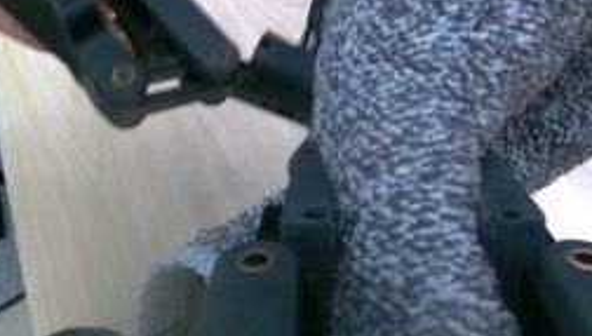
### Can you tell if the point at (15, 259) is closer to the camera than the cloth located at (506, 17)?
no

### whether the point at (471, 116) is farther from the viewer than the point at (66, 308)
no

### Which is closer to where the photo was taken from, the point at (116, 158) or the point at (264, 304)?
the point at (264, 304)

